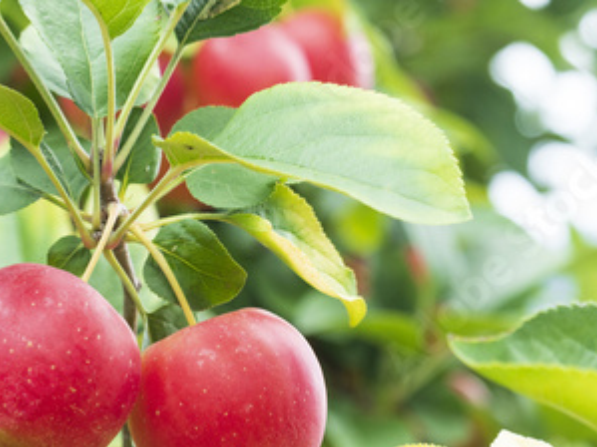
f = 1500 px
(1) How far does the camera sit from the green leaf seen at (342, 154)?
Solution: 34.1 centimetres
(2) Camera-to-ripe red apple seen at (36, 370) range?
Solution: 34.6 centimetres
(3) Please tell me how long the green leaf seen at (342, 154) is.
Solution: 7.0 centimetres
